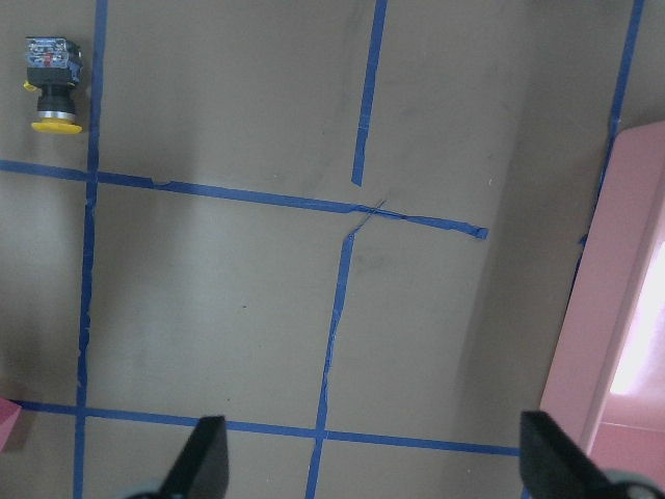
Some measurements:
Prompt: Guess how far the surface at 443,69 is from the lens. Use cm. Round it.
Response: 44

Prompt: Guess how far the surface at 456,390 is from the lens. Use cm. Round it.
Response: 50

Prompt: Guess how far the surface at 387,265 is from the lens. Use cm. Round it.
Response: 47

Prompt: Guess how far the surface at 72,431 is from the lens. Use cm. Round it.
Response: 48

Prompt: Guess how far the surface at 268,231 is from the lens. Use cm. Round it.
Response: 46

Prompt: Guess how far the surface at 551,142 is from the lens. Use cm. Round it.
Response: 46

